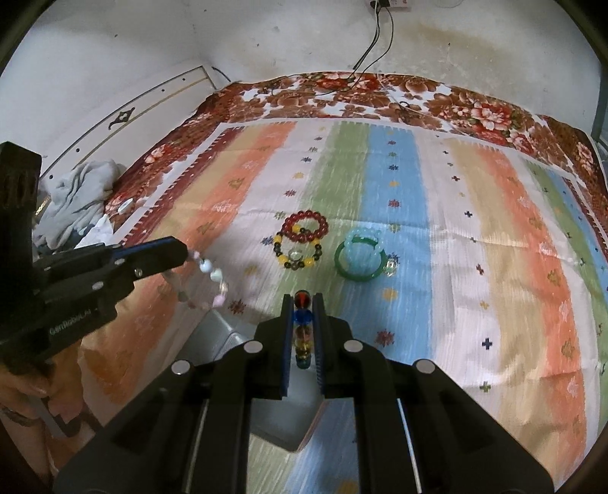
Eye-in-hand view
Depth to the point at (162, 285), please. 32.4 cm
Guess how far the point at (135, 244) is from the lens. 40.1 cm
Can you tell how far the point at (162, 287) is from the camera? 32.2 cm
Does the point at (337, 88) fall at a range of less than 43 cm from the camera? Write 1 for yes and 0 for no. 0
The point at (345, 190) is how far from the camera? 41.7 cm
I want to know how far the point at (259, 333) is from the camera. 8.9 cm
